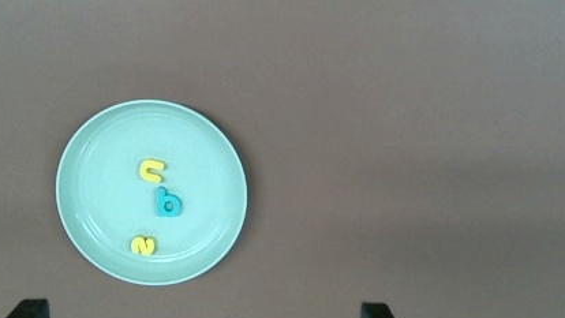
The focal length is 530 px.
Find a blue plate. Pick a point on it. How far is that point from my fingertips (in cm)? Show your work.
Where the fingertips would meet: pixel (210, 314), depth ≈ 16.4 cm
Blue plate: pixel (109, 205), depth ≈ 56.9 cm
Ahead = object depth - fingertip depth = 56.9 - 16.4 = 40.5 cm
Right of the fingertips ≈ -13.5 cm
Down from the fingertips ≈ 3.0 cm
Straight-line distance = sqrt(ahead^2 + right^2 + down^2) = sqrt(40.5^2 + (-13.5)^2 + 3.0^2) = 42.8 cm
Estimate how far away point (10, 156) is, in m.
0.57
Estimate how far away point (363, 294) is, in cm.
58.4
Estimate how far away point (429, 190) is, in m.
0.56
